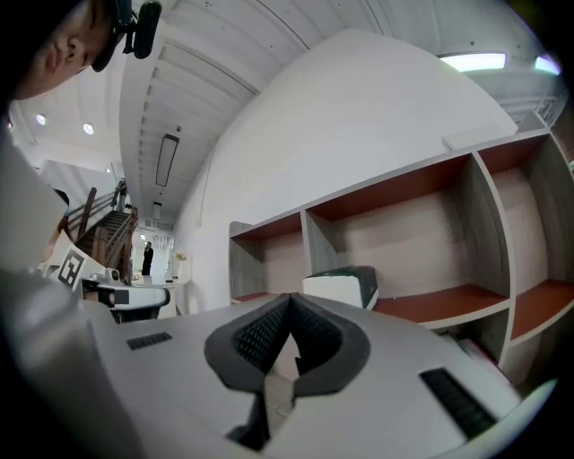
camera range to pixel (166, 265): 3.28 m
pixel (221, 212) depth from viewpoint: 0.90 m
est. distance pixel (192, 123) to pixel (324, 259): 2.18 m
